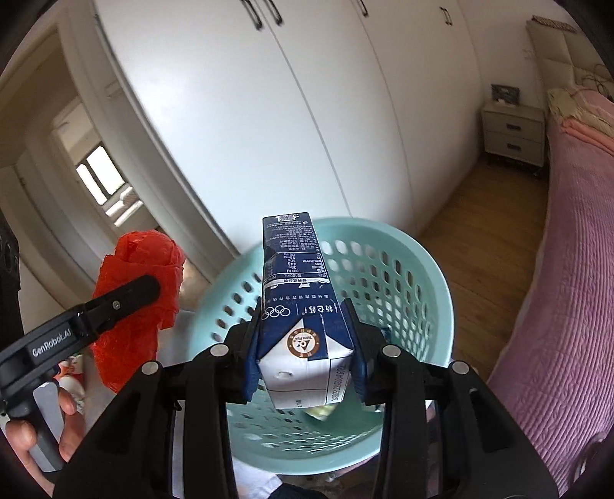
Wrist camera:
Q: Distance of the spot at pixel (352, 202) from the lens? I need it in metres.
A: 0.736
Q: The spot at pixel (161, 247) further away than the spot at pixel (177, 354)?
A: no
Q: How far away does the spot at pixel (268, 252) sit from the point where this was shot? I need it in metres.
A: 0.142
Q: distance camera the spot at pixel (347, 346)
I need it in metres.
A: 0.085
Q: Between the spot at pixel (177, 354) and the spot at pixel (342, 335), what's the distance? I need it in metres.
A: 0.242
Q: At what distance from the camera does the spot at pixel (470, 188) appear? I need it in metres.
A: 1.192
